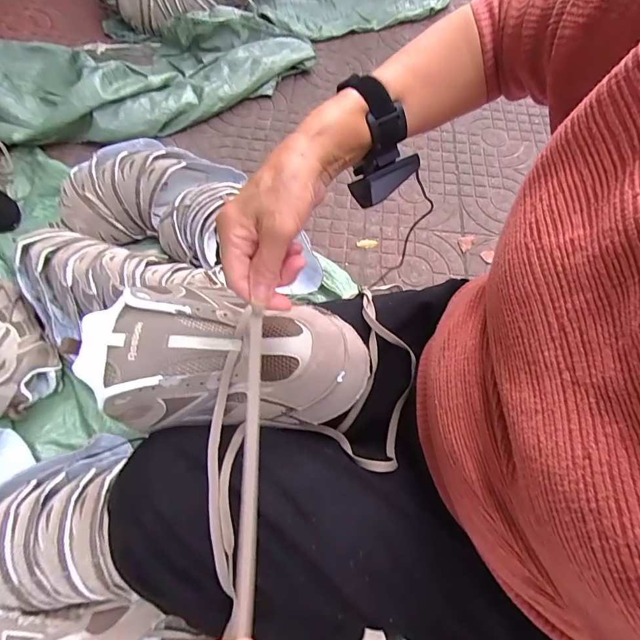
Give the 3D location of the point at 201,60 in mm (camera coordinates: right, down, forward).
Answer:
(-340, -757, 1109)

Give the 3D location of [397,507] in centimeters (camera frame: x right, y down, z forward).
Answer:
(7.0, 16.3, 35.7)

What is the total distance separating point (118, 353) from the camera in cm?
36.5

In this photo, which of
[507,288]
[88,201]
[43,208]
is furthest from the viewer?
[43,208]

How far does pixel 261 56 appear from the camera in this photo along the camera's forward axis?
1079 millimetres

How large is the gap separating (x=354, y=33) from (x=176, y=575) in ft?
4.95

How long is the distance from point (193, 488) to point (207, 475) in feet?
0.04

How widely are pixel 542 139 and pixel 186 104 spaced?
1018 millimetres

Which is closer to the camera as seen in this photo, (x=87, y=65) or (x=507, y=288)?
(x=507, y=288)

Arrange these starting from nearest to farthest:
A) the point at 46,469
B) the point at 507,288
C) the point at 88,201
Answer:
the point at 507,288 → the point at 46,469 → the point at 88,201

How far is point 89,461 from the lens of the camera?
60.0cm

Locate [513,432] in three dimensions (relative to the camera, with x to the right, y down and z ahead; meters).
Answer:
(0.112, 0.063, 0.222)

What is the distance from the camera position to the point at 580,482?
0.571 ft

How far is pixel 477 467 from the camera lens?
273 millimetres

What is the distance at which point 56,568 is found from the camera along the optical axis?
545 mm

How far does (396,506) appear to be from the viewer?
1.171 ft

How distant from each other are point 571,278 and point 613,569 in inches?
5.08

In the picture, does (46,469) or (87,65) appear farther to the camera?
(87,65)

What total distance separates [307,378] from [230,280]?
11.6 cm

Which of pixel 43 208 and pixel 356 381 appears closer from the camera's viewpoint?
pixel 356 381

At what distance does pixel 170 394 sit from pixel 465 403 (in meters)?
0.25

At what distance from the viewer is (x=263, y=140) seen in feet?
3.42

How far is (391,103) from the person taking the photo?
0.29 metres
